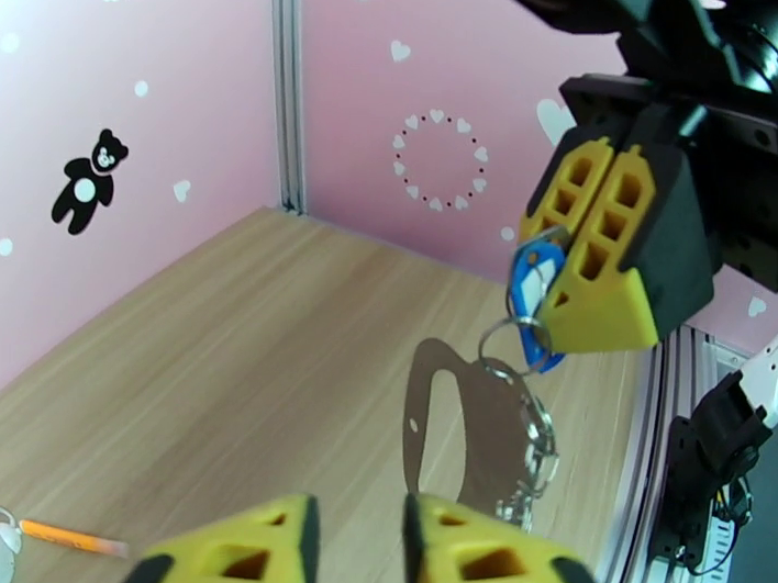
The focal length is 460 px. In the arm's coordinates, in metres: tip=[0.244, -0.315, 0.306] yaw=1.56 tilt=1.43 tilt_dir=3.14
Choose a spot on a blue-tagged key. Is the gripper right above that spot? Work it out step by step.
Blue-tagged key: pixel (534, 283)
Going straight down, the gripper lands: below the picture
Offset right in the picture ≈ 0.048 m
Offset up in the picture ≈ 0.059 m
Picture right, in the arm's axes = (cos(yaw), sin(yaw)) = (cos(1.56), sin(1.56)) = (0.011, 1.000)
Picture up, in the arm's axes = (-sin(yaw), cos(yaw)) = (-1.000, 0.011)
Move = offset right · picture right + offset up · picture up = 0.048 · (0.011, 1.000) + 0.059 · (-1.000, 0.011) = (-0.058, 0.049) m
New position = tip + move = (0.244, -0.315) + (-0.058, 0.049) = (0.186, -0.266) m
Length of the move = √((-0.058)² + 0.049²) = 0.076 m
Lined up (within 0.02 m)? 0.076 ≥ 0.02, so no
